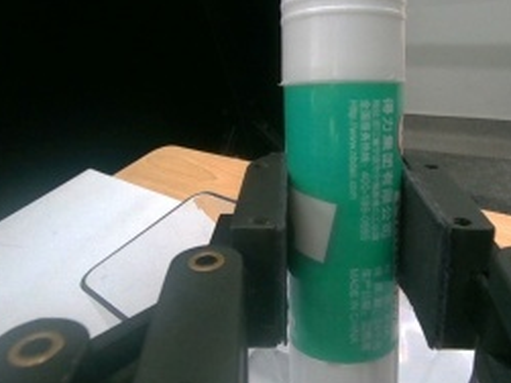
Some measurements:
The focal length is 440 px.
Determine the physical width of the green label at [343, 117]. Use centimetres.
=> About 2.1 centimetres.
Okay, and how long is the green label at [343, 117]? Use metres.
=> About 0.059 metres.
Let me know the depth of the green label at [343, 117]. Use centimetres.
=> About 8.8 centimetres.
